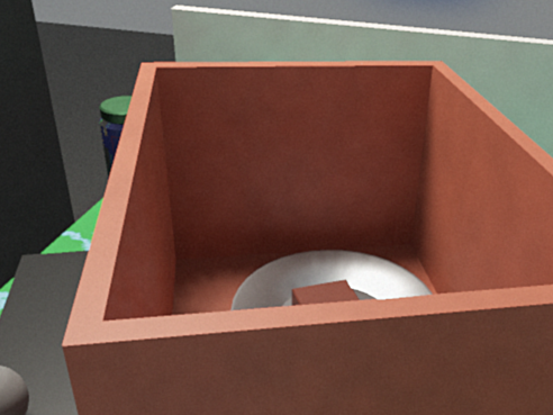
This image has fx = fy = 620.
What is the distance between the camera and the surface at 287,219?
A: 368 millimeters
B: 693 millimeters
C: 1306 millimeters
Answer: B
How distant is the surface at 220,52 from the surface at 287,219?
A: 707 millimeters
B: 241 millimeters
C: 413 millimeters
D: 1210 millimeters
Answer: C
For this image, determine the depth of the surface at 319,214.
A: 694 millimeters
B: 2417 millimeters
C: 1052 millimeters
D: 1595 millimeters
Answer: A
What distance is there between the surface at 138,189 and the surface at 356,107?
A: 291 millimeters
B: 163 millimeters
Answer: A
